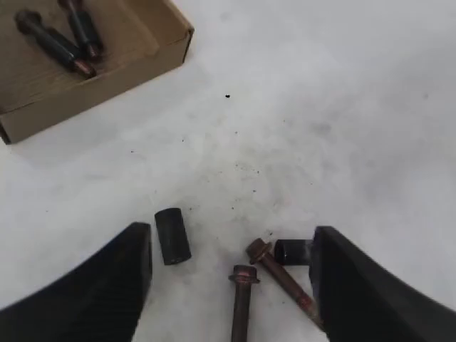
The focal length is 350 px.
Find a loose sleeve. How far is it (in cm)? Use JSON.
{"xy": [172, 236], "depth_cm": 22.4}
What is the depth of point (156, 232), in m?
0.236
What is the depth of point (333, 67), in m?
0.357
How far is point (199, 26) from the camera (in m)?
0.336
